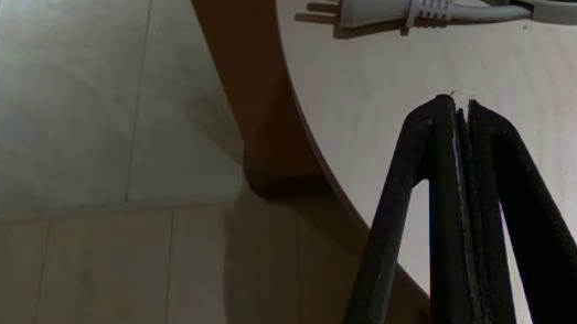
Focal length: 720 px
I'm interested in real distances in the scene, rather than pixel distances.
Between the spot at pixel (306, 106) and the spot at pixel (76, 9), the distance is 120.2 cm.
In this photo, of the spot at pixel (76, 9) and the spot at pixel (453, 71), the one closer to the camera is the spot at pixel (453, 71).
Relative to the camera, the spot at pixel (406, 1) sits at a depth of 35.5 cm.
